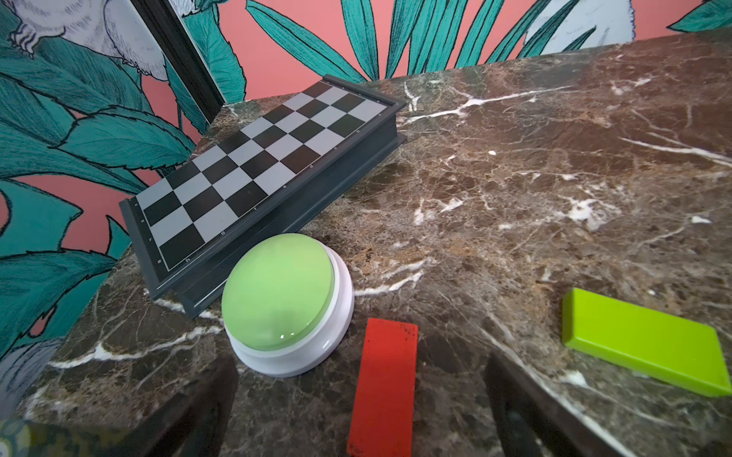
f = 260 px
Would it be false to say the red block at (x=379, y=435) is to the left of the paired lime green block at (x=652, y=345) from the camera's view? No.
Numbering the items starting from the image's right edge, which gets number 1, the round green-topped white button at (x=278, y=291) or the paired lime green block at (x=652, y=345)? The paired lime green block.
Suppose the image is cut down the middle and the two halves trade places. Would the part of the black-and-white chequered board at (x=191, y=205) then sit in the right-hand half? Yes.
In a coordinate system for this image where y increases upward, would the round green-topped white button at (x=278, y=291) get a higher y value than the red block at (x=379, y=435)? Yes.
